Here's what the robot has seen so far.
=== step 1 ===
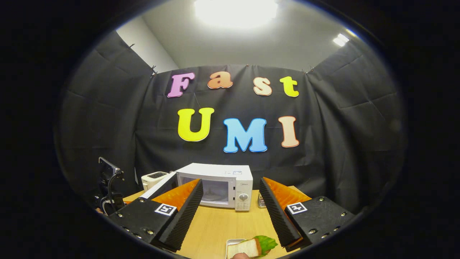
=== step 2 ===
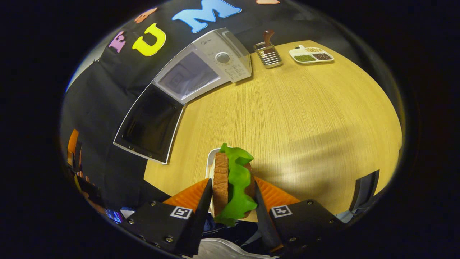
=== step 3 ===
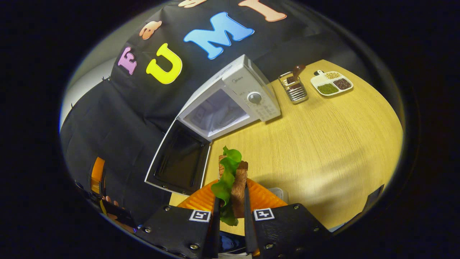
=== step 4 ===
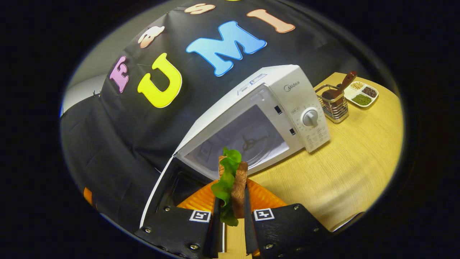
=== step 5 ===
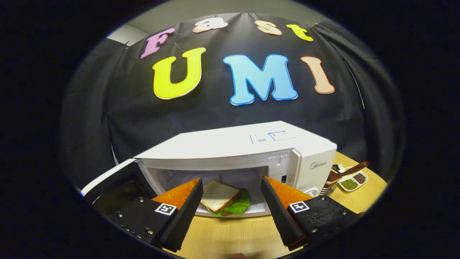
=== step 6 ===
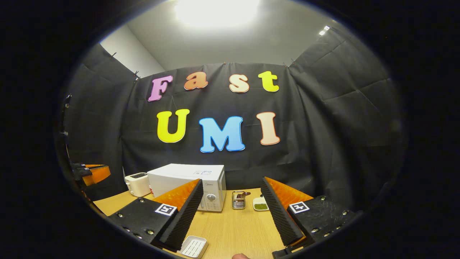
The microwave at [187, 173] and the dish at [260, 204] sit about 44.8 centimeters from each other.
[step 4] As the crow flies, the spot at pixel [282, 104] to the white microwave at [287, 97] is 1.8 centimeters.
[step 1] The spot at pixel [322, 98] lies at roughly 77.8 centimeters from the camera.
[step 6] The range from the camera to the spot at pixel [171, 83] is 92.6 centimeters.
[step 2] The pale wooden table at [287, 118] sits 22.8 centimeters from the camera.
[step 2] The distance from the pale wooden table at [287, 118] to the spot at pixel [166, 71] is 46.5 centimeters.
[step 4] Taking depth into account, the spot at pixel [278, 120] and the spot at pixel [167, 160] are 82.8 centimeters apart.
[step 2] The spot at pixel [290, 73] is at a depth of 28.0 centimeters.
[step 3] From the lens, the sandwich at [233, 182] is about 11.8 centimeters away.
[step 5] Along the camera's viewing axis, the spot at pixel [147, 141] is 50.7 centimeters out.
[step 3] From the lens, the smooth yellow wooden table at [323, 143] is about 22.5 centimeters away.
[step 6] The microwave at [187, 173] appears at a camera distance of 55.4 centimeters.
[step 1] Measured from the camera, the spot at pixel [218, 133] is 88.6 centimeters away.
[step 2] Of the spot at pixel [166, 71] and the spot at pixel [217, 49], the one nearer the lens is the spot at pixel [217, 49].
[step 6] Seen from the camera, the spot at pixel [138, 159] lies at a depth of 79.2 centimeters.
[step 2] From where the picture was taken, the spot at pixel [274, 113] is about 25.4 centimeters away.
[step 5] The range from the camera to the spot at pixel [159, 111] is 48.4 centimeters.
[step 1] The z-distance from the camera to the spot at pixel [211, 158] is 85.5 centimeters.
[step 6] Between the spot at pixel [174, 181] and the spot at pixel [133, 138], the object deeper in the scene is the spot at pixel [133, 138].
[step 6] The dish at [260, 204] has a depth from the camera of 49.8 centimeters.
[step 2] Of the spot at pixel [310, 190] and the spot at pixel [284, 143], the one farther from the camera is the spot at pixel [284, 143].
